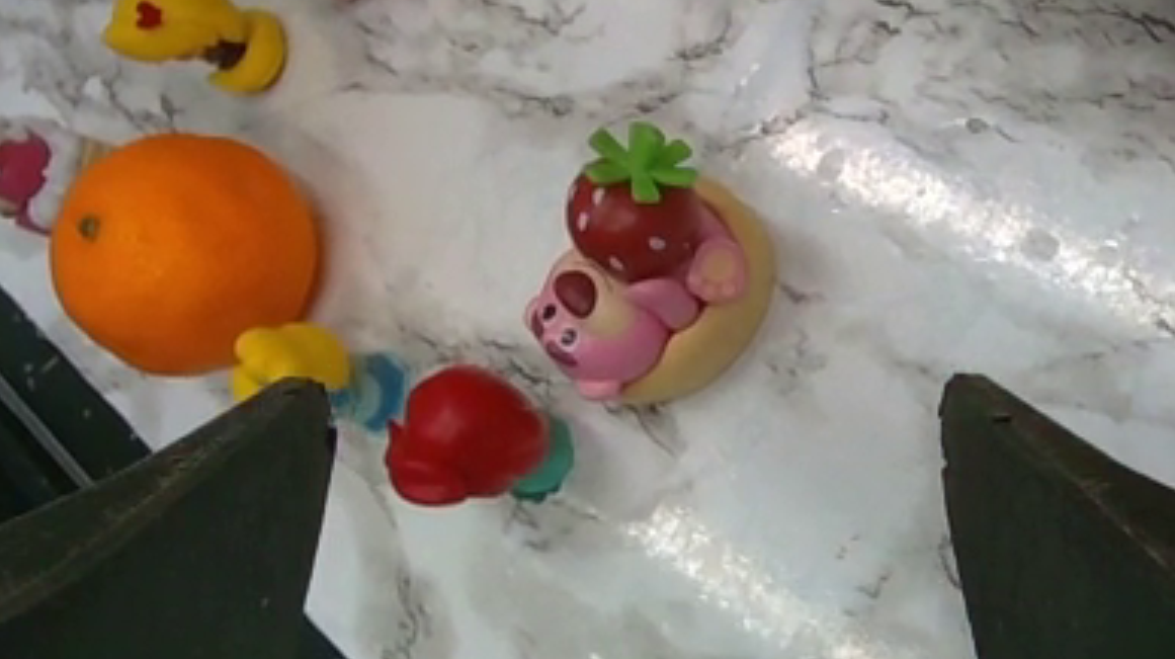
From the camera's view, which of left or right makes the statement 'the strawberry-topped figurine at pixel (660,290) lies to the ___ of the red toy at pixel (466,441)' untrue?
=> left
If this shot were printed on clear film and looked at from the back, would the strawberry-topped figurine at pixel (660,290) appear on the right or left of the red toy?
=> left
